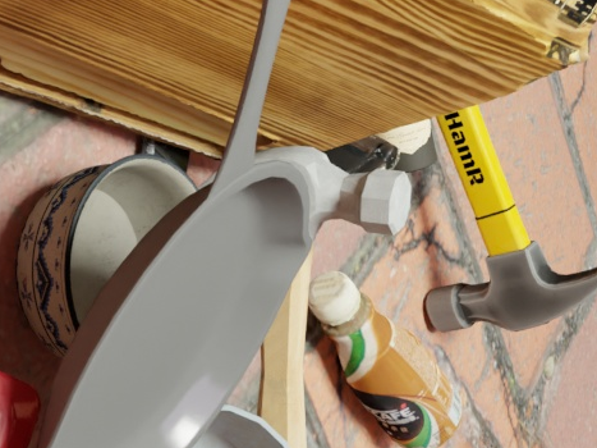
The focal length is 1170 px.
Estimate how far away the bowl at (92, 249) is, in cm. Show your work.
Edge pixels: (168, 161), (33, 331)
True size ≈ 11.3 cm
Apparent size = √((168 - 33)² + (331 - 161)²) = 217 px
Distance from the camera = focal length × true size / apparent size = 1170 × 11.3 / 217 = 60.9 cm
